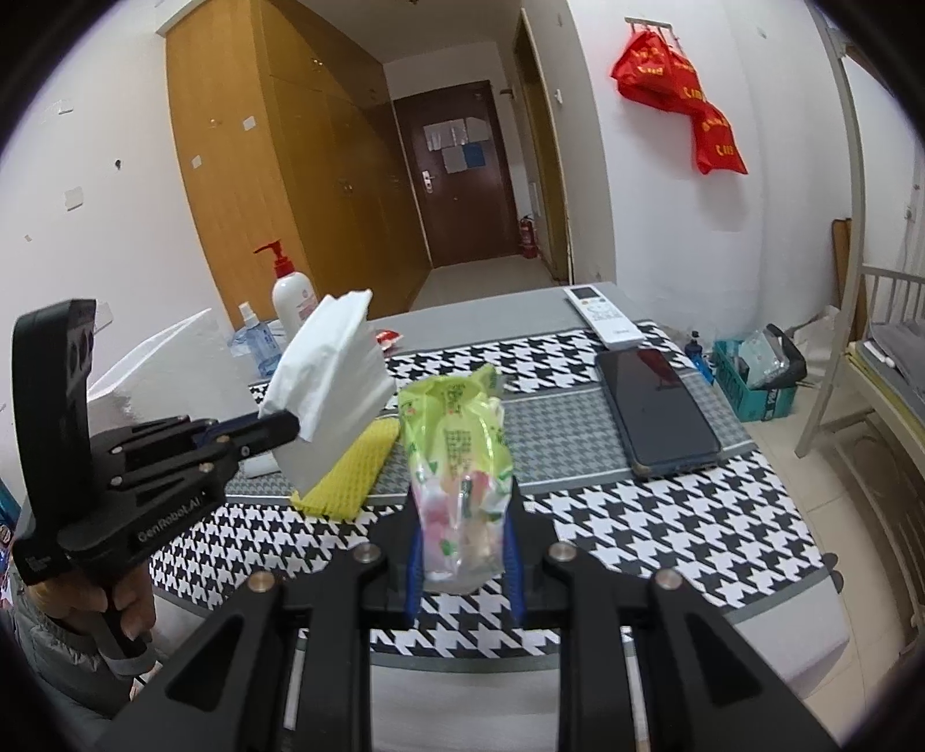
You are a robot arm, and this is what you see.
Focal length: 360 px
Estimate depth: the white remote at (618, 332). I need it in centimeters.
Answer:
around 36.9 centimeters
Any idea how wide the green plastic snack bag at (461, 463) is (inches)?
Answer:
around 1.2 inches
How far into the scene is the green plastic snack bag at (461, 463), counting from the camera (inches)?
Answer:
around 4.3 inches
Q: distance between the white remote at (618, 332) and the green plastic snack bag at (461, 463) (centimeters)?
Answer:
around 32.7 centimeters
